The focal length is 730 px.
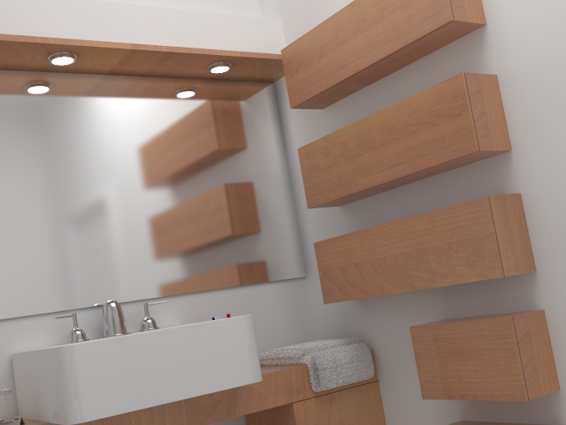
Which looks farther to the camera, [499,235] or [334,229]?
[334,229]

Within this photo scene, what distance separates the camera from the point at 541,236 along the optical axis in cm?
221

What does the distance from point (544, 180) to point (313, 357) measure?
1034mm

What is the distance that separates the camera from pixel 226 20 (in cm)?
305

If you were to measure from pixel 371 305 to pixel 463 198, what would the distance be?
2.08 feet

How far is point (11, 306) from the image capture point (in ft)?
8.06

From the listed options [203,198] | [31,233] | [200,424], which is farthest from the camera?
[203,198]

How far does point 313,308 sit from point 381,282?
0.65 meters

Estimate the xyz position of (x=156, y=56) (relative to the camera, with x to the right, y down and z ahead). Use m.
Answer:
(-0.47, -0.58, 2.73)

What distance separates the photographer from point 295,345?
9.71ft

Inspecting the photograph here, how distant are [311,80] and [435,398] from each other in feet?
4.12

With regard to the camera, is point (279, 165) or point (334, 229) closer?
point (334, 229)

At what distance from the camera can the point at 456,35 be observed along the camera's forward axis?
239 cm

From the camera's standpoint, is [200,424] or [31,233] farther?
[31,233]

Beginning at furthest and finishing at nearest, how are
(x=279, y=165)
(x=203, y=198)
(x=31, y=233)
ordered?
(x=279, y=165), (x=203, y=198), (x=31, y=233)

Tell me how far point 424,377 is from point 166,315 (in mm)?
999

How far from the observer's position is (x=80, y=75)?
2.77 meters

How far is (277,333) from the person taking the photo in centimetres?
305

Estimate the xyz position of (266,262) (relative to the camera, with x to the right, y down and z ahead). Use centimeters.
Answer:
(-7, 21, 308)

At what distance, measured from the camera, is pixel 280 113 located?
10.7 ft

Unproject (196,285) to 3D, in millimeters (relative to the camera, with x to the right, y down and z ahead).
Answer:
(-343, 291, 2869)

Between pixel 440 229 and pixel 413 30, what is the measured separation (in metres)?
0.65

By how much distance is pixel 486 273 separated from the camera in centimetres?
218
